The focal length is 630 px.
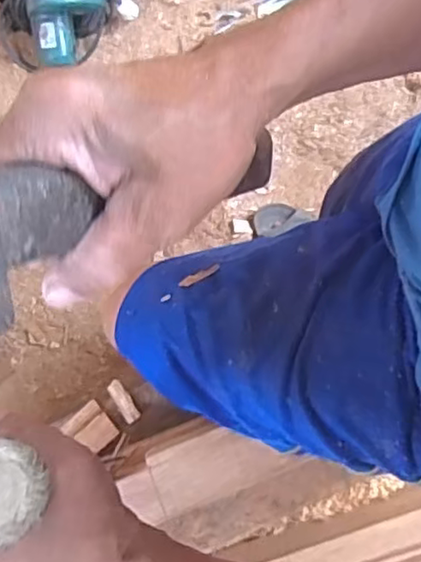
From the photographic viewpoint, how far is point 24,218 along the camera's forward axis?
21.6 cm

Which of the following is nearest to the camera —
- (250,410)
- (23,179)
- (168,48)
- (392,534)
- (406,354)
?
(23,179)

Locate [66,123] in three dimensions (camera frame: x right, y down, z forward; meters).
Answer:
(-0.053, -0.057, 0.222)

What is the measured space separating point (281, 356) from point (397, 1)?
11.83 inches

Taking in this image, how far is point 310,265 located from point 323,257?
0.013 m

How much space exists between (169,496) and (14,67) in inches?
42.38

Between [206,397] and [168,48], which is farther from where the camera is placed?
[168,48]

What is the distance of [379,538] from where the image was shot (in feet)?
2.807

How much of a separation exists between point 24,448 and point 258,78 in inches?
8.73

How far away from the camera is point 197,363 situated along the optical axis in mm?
553

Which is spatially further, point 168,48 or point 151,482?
point 168,48

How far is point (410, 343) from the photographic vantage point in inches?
18.48

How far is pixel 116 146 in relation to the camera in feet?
0.753

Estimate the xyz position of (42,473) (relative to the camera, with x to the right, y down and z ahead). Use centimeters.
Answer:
(-8.6, 9.6, 33.2)

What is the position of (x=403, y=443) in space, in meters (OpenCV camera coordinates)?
(0.140, 0.116, 0.485)

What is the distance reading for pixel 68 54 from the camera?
1.289 m

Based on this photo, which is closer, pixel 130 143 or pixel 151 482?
pixel 130 143

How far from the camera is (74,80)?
224 mm

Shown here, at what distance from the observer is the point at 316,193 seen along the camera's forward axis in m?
1.368

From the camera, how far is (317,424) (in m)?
0.508

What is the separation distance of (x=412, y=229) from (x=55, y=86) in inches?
12.65

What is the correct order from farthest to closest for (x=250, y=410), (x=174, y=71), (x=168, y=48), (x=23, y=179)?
(x=168, y=48), (x=250, y=410), (x=174, y=71), (x=23, y=179)

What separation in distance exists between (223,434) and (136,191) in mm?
376
